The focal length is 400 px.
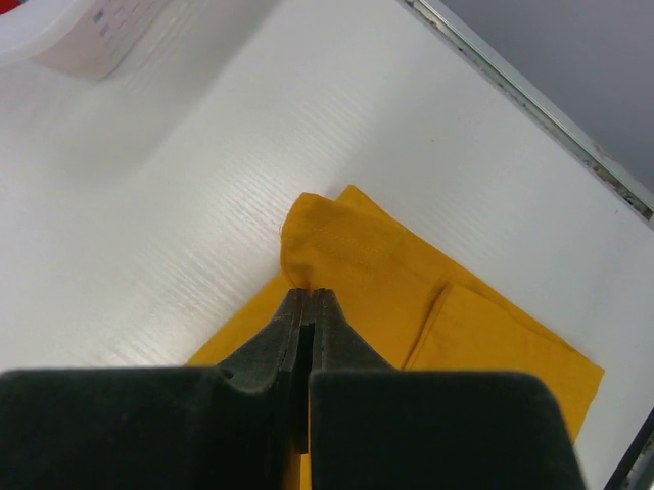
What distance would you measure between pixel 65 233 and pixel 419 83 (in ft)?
0.733

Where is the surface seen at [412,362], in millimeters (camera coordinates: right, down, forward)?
(48, 68, 235)

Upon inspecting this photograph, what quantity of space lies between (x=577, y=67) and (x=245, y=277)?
25.4 centimetres

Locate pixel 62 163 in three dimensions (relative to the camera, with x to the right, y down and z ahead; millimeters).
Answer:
(-146, -46, 217)

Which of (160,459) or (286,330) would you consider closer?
(160,459)

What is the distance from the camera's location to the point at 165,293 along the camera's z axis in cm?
22.1

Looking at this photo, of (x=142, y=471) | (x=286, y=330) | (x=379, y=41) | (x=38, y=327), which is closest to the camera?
(x=142, y=471)

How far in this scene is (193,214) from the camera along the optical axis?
0.226m

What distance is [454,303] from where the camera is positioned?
9.39 inches

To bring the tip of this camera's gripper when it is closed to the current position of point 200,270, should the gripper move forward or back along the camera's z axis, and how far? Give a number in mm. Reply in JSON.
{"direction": "forward", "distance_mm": 75}

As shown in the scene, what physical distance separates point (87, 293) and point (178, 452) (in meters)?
0.221

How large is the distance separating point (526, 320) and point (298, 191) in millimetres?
162

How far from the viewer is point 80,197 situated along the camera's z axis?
0.218 m

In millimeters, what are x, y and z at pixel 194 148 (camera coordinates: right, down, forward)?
(-77, -56, 228)

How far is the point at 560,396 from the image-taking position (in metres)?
0.245

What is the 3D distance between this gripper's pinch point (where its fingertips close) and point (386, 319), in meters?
0.098

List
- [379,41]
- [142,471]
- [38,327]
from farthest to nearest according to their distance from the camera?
[379,41]
[38,327]
[142,471]

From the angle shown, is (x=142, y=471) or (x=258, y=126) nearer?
(x=142, y=471)

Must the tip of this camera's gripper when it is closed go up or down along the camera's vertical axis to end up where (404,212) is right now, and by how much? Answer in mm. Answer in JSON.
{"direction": "up", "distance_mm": 40}

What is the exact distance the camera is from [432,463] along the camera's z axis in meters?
0.029

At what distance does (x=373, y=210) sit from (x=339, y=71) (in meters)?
0.087

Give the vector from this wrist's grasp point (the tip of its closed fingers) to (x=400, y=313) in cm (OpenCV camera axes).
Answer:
(4.7, 2.0, 8.8)

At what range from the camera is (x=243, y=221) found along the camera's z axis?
229 millimetres

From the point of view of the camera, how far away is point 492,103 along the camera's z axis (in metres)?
0.256

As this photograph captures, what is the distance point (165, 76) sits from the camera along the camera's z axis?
0.228 meters

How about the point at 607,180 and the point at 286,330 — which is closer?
the point at 286,330

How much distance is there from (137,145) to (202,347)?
11.9 centimetres
